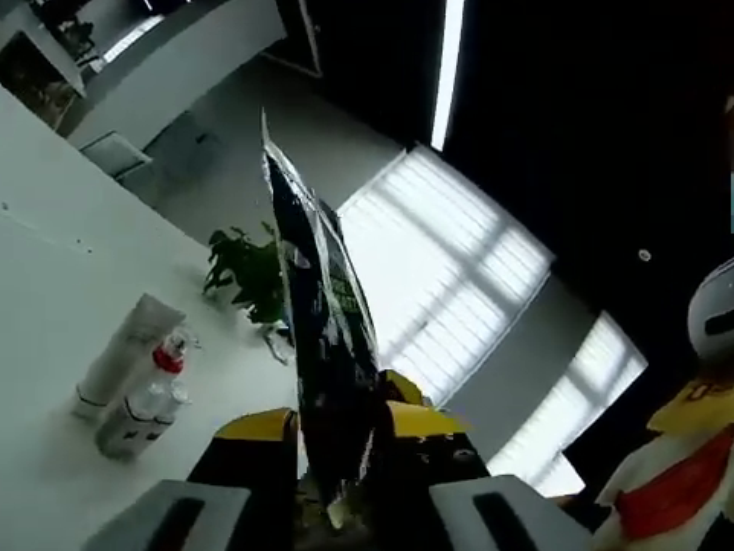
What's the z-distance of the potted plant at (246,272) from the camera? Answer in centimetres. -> 100 centimetres
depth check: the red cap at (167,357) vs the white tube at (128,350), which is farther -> the red cap
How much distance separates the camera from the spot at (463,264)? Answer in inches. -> 106 inches
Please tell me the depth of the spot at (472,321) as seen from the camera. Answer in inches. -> 101 inches
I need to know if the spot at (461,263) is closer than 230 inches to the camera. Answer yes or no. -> yes
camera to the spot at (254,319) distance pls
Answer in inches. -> 45 inches
